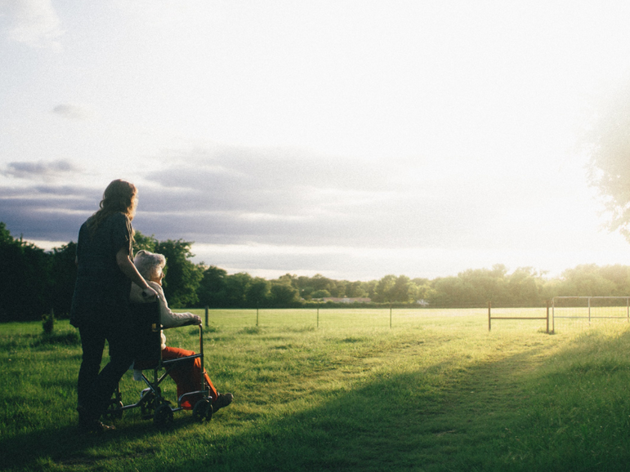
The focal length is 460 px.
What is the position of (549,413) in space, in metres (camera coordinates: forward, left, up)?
(5.32, -2.78, -2.10)

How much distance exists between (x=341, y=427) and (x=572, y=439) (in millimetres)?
2322

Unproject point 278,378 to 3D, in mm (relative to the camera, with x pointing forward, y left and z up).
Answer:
(8141, 644, -2530)

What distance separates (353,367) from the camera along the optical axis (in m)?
9.40

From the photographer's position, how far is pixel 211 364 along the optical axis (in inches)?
370

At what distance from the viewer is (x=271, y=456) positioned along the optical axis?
4.08 metres

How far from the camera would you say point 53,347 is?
1494cm

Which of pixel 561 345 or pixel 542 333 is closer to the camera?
pixel 561 345

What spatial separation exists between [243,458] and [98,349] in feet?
6.18

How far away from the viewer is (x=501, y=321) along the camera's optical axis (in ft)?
102

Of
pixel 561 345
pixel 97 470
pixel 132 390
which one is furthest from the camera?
pixel 561 345

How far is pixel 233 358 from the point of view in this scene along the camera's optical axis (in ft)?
34.6

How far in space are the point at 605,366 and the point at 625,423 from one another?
3986mm

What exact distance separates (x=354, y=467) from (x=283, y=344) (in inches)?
382

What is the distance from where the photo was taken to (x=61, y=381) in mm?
7524

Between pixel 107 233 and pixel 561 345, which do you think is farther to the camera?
pixel 561 345

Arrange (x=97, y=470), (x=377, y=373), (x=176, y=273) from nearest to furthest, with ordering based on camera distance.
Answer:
1. (x=97, y=470)
2. (x=377, y=373)
3. (x=176, y=273)

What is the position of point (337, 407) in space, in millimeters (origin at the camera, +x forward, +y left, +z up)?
(5928, -303, -2232)

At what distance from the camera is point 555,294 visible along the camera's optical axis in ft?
257

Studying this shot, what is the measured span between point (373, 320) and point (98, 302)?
116 feet

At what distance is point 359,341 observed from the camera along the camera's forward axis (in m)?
14.4

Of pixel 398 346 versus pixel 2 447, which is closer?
pixel 2 447

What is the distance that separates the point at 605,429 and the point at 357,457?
259cm
